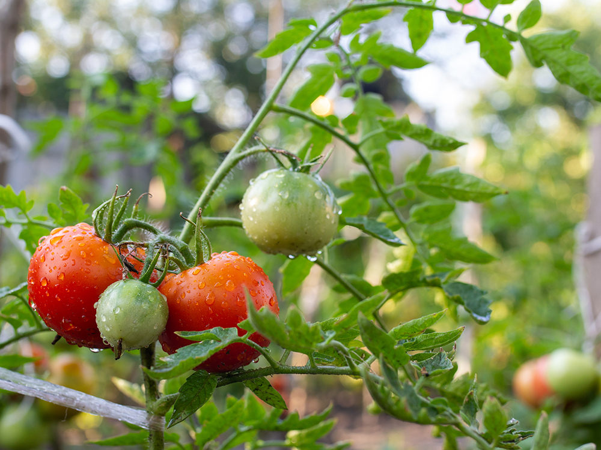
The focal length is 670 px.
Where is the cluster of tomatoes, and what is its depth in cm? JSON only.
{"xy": [184, 296], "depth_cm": 33.8}
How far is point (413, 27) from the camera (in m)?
0.464
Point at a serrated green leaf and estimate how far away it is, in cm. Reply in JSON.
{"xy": [190, 355], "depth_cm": 29.9}
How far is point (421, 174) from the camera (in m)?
0.497
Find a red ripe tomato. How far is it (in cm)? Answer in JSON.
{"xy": [73, 282], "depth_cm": 33.7}
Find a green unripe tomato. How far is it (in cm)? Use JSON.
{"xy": [289, 213], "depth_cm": 35.7}
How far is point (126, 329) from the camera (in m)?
0.314
